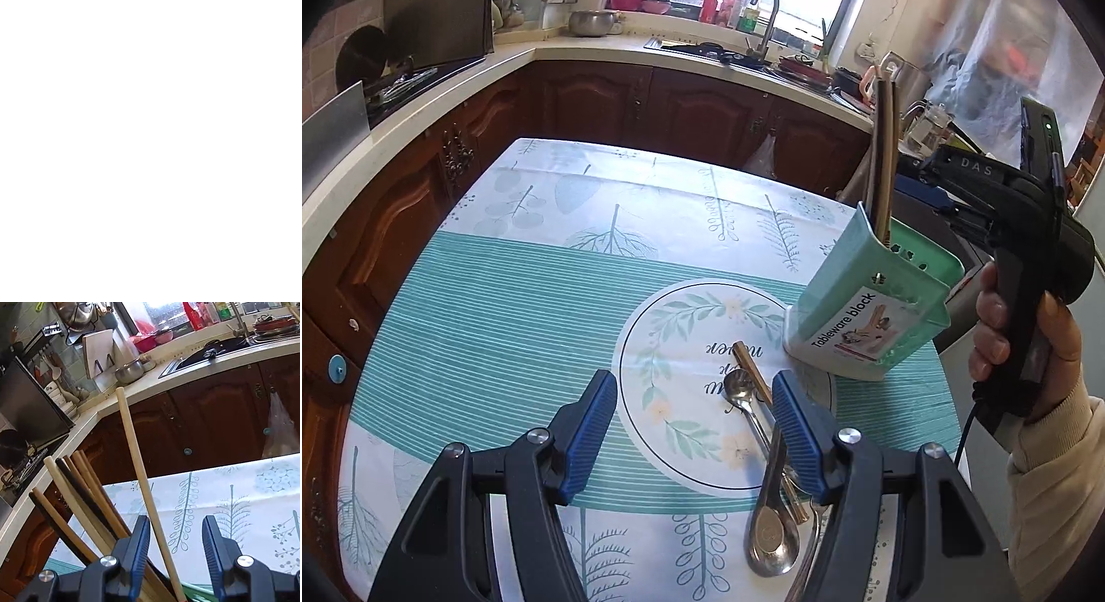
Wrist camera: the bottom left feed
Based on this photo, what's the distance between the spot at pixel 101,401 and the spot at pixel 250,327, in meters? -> Close to 0.905 meters.
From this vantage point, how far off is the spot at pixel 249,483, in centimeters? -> The camera is 33.1 centimeters from the spot at pixel 249,483.
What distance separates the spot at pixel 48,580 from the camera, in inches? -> Looks like 2.6 inches.
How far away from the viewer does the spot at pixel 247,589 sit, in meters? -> Close to 0.057 meters.
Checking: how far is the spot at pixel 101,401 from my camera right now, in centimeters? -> It's 106.4 centimeters away.
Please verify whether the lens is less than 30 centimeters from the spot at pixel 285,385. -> No
